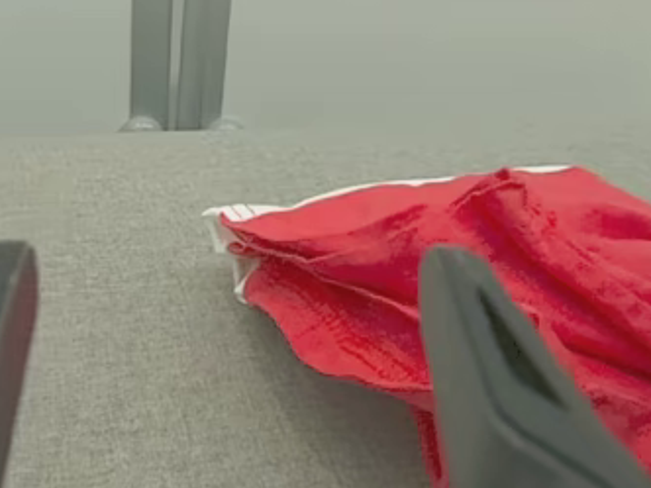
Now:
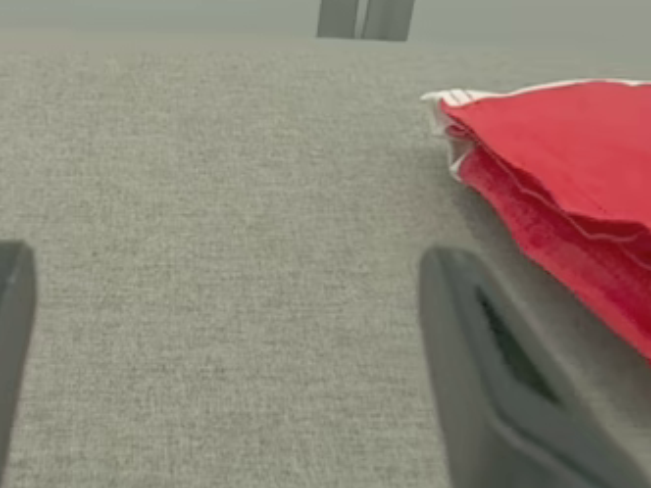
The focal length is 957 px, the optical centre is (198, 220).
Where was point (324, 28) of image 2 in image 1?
[138, 105]
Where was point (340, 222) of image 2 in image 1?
[111, 366]
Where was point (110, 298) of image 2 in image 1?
out of view
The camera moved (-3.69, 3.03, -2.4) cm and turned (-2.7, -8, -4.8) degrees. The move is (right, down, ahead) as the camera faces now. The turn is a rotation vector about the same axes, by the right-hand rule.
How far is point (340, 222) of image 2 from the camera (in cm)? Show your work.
In image 1: (111, 366)
Lens distortion: small
Without the rotation = (111, 366) rotated by (2.7, 8, 4.8) degrees = (235, 318)
Parallax in x = 235 − 340 = -105 px
Pixels from centre = 235 − 198 = 37 px
Depth = (focal length × move right − pixels from centre × move ahead) ÷ parallax = (957 × (-3.69) − 37 × (-2.4)) ÷ (-105) = (-3531.33 − (-88.8)) ÷ (-105) = -3442.53 ÷ (-105) = 32.8 cm
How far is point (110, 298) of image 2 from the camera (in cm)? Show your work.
In image 1: out of view, so can't triangulate
Depth ≈ 28.9 cm
